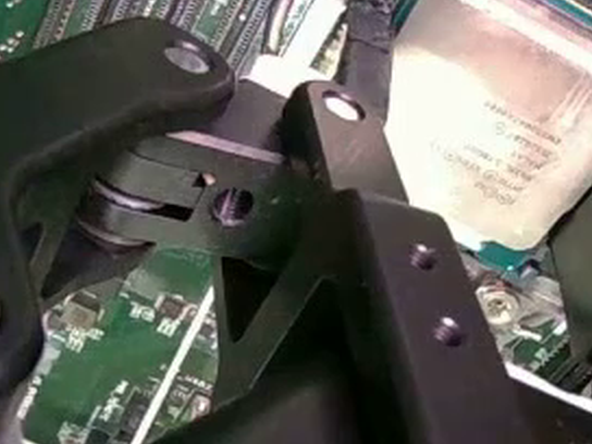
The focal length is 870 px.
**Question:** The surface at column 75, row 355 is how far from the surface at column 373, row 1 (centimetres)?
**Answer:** 11.6

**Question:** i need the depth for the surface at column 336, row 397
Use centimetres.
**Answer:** 7.5

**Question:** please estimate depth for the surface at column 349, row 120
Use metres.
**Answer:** 0.108

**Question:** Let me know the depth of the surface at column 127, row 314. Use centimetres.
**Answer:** 19.9

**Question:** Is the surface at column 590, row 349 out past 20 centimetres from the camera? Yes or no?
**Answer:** no

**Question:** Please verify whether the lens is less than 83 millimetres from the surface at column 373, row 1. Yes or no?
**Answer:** no

